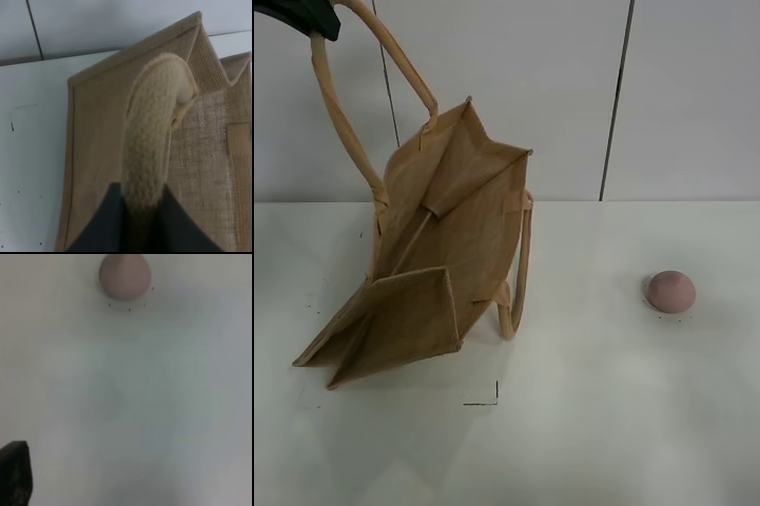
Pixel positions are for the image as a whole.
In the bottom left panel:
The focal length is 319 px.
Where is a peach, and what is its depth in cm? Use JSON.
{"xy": [125, 276], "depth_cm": 39.7}
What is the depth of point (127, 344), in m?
0.419
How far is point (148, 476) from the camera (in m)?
0.361
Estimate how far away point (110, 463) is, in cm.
36.5
